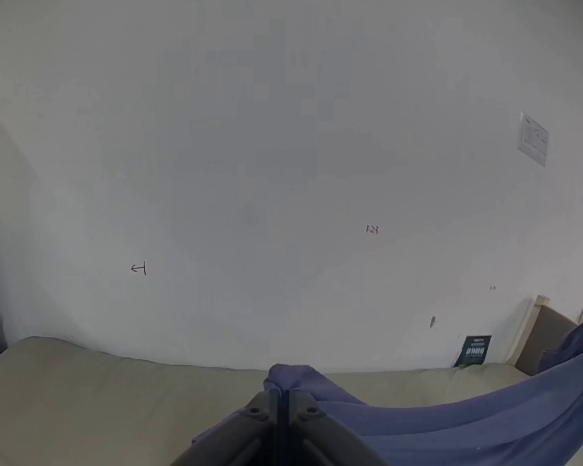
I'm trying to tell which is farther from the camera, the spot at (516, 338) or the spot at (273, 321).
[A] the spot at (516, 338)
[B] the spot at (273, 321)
A

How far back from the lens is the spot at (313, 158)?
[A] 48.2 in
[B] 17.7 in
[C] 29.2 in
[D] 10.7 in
C

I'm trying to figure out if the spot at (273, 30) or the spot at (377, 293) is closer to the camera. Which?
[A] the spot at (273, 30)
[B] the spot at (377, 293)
A

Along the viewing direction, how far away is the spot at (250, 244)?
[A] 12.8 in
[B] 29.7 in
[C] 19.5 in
B

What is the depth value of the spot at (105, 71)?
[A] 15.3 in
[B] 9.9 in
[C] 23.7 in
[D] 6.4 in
C

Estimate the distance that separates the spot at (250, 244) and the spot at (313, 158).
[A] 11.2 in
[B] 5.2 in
A

